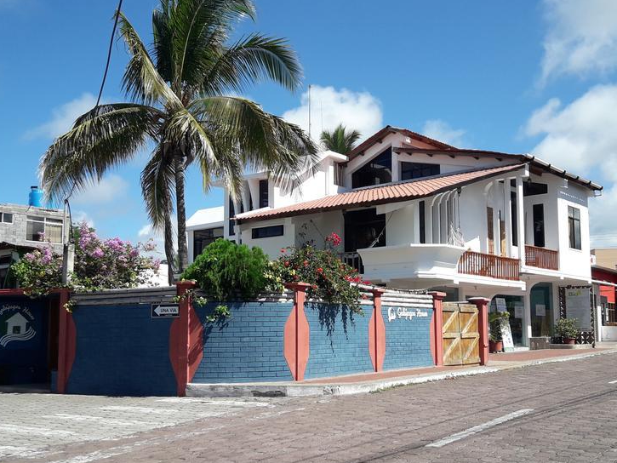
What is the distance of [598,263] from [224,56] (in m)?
55.3

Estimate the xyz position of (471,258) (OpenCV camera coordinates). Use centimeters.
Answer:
(608, 100, 2577)

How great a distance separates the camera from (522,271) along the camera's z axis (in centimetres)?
2796

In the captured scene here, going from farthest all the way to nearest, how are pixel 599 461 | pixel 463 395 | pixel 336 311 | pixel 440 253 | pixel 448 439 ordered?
pixel 440 253
pixel 336 311
pixel 463 395
pixel 448 439
pixel 599 461

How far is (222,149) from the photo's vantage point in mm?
17762

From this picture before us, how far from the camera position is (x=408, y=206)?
80.3ft

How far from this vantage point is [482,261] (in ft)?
86.2

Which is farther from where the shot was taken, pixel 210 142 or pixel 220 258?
pixel 210 142

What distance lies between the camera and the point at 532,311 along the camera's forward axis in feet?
105

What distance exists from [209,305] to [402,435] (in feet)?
21.6

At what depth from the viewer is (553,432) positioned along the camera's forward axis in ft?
28.8

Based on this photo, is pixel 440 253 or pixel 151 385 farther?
pixel 440 253

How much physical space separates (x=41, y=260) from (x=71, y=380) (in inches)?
119

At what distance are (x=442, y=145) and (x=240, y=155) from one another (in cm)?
1359

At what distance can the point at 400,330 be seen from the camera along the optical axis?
60.0 ft

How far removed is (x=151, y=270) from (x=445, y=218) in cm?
1186

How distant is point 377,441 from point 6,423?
642cm

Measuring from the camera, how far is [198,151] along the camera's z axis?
17.0m

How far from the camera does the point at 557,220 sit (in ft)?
101

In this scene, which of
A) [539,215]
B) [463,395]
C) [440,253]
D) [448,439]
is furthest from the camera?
[539,215]

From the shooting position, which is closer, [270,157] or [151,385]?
[151,385]

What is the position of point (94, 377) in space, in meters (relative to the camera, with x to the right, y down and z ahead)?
(-4.84, 3.30, 15.48)

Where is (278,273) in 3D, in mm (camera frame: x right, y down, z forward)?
(-668, 946, 15467)
